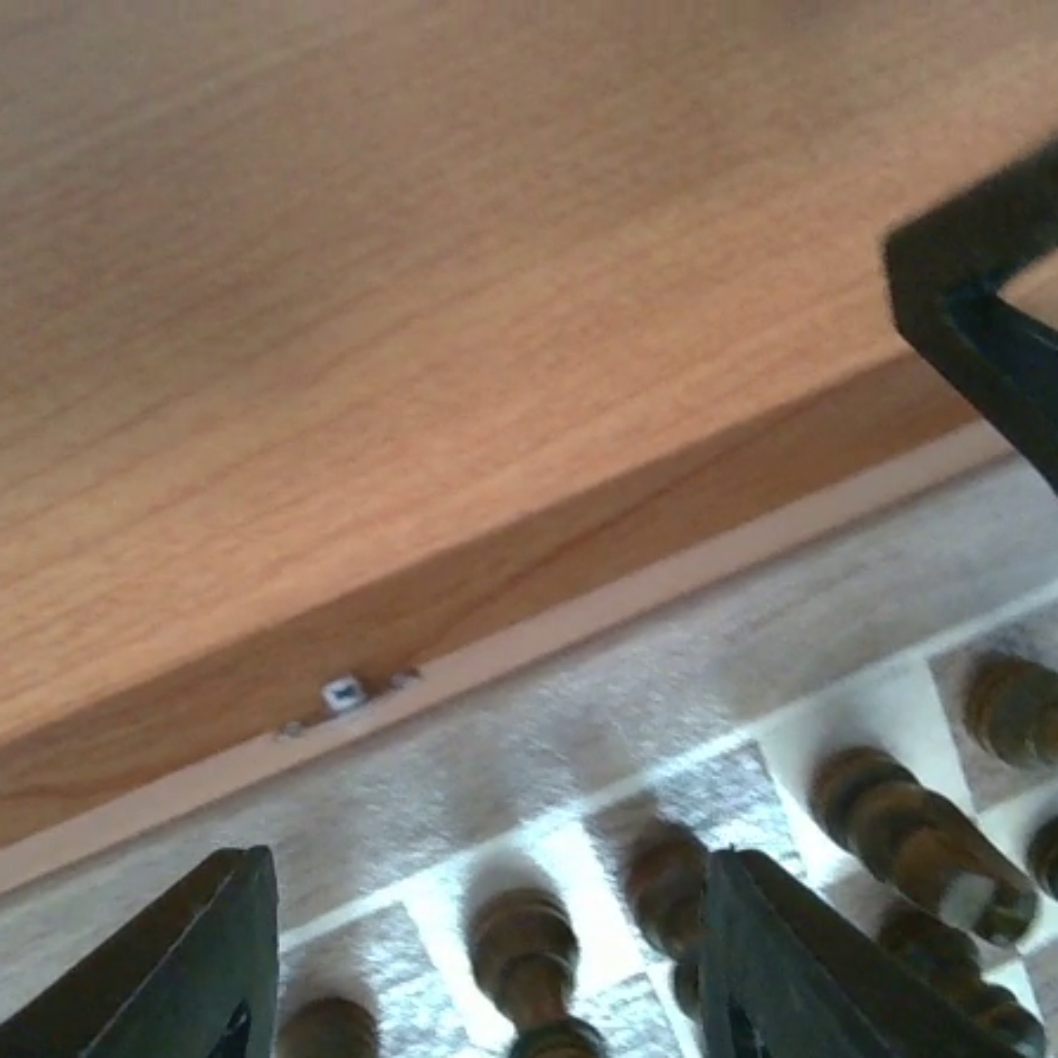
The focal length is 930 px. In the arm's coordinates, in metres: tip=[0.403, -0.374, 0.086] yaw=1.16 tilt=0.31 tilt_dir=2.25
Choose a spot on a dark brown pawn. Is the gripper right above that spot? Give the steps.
Dark brown pawn: pixel (933, 947)
Where the gripper would land: (448, 752)
Offset right in the picture ≈ 0.077 m
Offset up in the picture ≈ -0.034 m
Picture right, in the arm's axes = (cos(yaw), sin(yaw)) = (cos(1.16), sin(1.16)) = (0.399, 0.917)
Picture up, in the arm's axes = (-sin(yaw), cos(yaw)) = (-0.917, 0.399)
Move = offset right · picture right + offset up · picture up = 0.077 · (0.399, 0.917) + (-0.034) · (-0.917, 0.399) = (0.062, 0.057) m
Goal = tip + move = (0.403, -0.374) + (0.062, 0.057) = (0.465, -0.317) m
Length of the move = √(0.062² + 0.057²) = 0.084 m
Lined up (within 0.02 m)? 0.084 ≥ 0.02, so no
